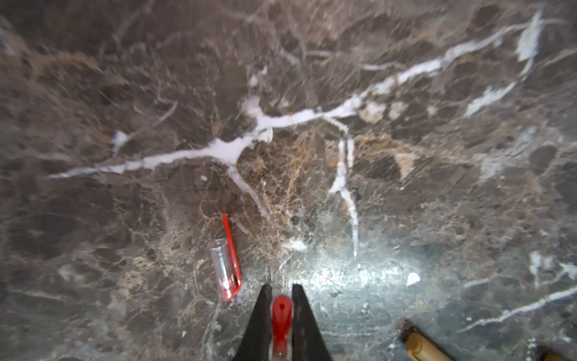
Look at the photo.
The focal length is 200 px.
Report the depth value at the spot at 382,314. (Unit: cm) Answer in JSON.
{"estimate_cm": 13.9}
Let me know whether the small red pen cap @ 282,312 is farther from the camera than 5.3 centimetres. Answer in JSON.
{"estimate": true}
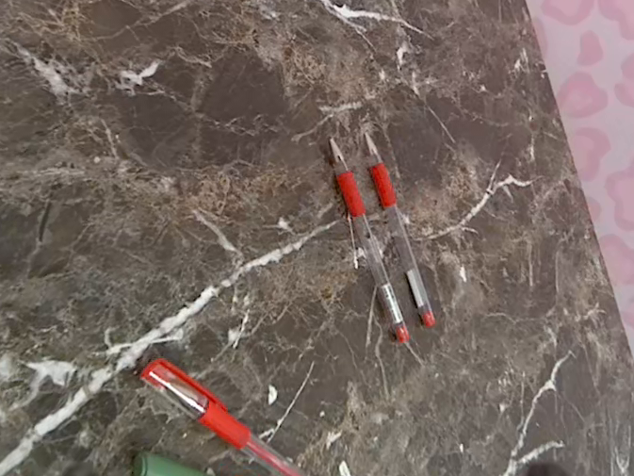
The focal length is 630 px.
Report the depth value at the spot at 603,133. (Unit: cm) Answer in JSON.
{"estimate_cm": 75.5}
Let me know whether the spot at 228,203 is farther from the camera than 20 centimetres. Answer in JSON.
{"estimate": true}
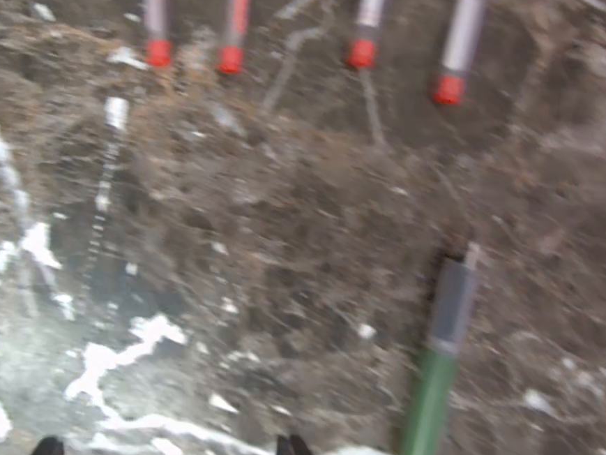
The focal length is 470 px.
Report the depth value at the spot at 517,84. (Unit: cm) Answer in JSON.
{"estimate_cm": 19.9}
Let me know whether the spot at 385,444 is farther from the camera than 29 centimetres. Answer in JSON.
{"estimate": false}
